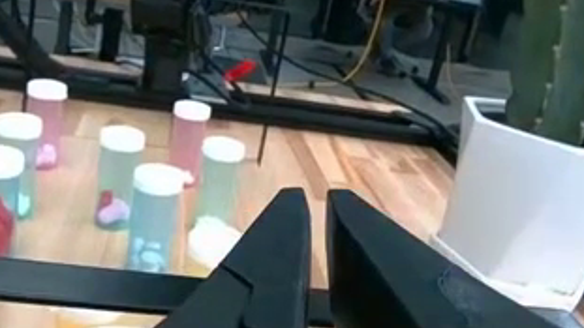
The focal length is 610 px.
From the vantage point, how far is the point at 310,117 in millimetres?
787

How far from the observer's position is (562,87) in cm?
44.5

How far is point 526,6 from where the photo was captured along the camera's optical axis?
47.2 cm

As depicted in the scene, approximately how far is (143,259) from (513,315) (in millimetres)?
291

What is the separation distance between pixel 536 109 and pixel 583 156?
55mm

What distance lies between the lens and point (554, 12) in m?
0.44

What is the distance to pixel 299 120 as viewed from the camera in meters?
0.78

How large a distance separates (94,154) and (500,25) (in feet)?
16.19

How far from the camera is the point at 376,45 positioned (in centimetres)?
455.3

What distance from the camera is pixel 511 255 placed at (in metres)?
0.46

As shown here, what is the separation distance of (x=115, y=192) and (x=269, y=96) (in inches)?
17.78

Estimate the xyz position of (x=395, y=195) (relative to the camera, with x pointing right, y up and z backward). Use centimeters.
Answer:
(10.6, -3.2, -64.2)

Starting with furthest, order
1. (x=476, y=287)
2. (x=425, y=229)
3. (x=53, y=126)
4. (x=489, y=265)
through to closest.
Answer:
(x=425, y=229)
(x=489, y=265)
(x=53, y=126)
(x=476, y=287)

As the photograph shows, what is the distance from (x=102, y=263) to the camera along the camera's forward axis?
34.6 cm

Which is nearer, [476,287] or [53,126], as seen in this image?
[476,287]

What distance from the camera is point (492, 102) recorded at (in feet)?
1.72

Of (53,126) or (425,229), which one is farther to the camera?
(425,229)

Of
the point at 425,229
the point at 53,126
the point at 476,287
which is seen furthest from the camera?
the point at 425,229

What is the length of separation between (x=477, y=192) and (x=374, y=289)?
1.318 feet

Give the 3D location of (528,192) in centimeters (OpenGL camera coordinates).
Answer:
(16.7, -1.9, -44.0)

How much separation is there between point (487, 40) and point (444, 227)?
478.1 cm

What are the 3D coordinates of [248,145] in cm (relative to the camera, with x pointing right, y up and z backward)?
(-5.0, 2.2, -69.3)
